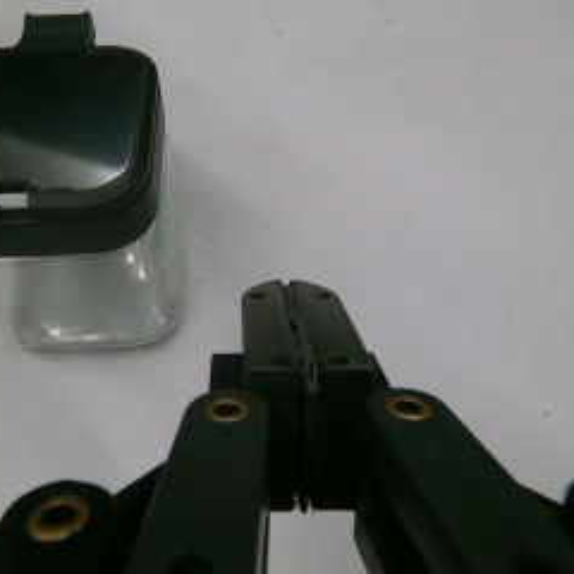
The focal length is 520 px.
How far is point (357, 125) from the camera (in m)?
0.280
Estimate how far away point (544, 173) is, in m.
0.262
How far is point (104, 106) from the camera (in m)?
0.156
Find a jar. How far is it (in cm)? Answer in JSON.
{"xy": [82, 292], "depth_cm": 17.4}
